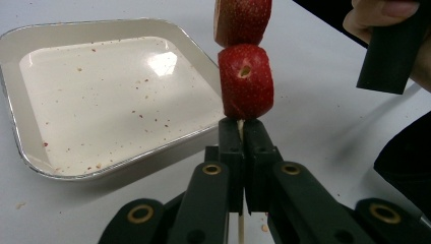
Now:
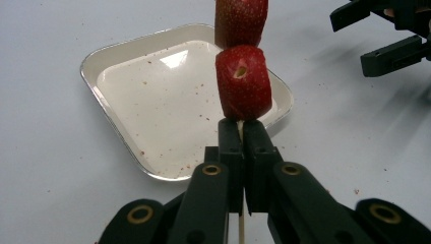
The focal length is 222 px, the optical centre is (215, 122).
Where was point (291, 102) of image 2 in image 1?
hidden
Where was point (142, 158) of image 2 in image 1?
[42, 150]
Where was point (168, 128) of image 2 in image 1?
[89, 120]
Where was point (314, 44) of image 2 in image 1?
[285, 58]
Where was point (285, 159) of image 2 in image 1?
hidden
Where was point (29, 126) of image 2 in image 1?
out of view
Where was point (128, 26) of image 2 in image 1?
[84, 14]
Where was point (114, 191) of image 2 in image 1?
out of view
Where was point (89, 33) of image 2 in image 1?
[36, 13]
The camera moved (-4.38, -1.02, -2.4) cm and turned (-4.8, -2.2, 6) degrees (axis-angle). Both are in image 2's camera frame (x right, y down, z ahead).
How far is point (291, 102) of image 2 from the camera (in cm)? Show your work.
In image 1: hidden, so can't triangulate
Depth by eye: about 19.8 cm
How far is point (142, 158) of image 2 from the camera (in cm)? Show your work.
In image 1: (42, 150)
Lens distortion: small
Corrected for the turn = (42, 150) rotated by (4.8, 2.2, -6) degrees = (60, 148)
Parallax in x = 60 - 142 = -82 px
Pixels from centre = 60 - 215 = -155 px
Depth = (focal length * move right - pixels from centre * move ahead) / parallax = (222 * (-4.38) - (-155) * (-2.4)) / (-82) = (-972.36 - 372) / (-82) = -1344.36 / (-82) = 16.4 cm
